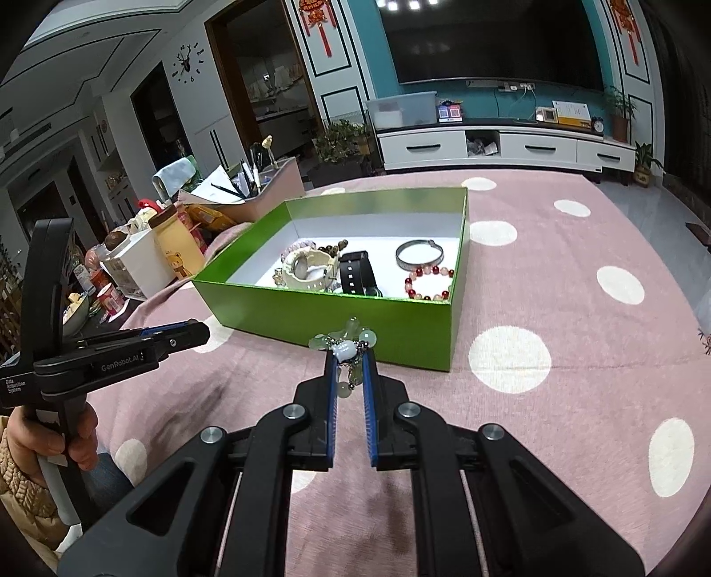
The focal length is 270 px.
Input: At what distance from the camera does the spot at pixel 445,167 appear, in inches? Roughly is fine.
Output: 67 inches.
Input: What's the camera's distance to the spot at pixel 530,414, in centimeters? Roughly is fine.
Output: 15 centimeters.
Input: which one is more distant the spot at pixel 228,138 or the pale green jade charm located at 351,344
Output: The spot at pixel 228,138.
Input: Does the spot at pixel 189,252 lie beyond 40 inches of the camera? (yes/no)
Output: No.
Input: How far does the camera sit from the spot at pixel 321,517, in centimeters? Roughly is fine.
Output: 13 centimeters.
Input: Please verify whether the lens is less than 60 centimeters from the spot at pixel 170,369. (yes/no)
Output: Yes.
